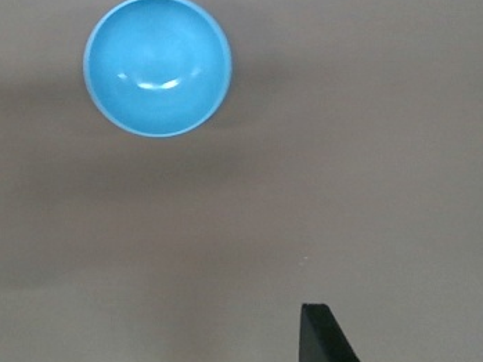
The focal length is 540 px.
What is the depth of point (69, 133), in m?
0.564
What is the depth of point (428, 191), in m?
0.593
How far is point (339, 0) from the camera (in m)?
0.532
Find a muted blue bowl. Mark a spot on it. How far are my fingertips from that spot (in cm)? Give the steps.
Where the fingertips would meet: at (144, 314), depth: about 16.4 cm
Muted blue bowl: at (158, 65), depth: about 53.5 cm
Forward = object depth - fingertip depth = 53.5 - 16.4 = 37.1 cm
Right of the fingertips: about -1.0 cm
Down from the fingertips: about -10.9 cm
Total distance = sqrt(forward^2 + right^2 + down^2) = sqrt(37.1^2 + (-1.0)^2 + (-10.9)^2) = 38.7 cm
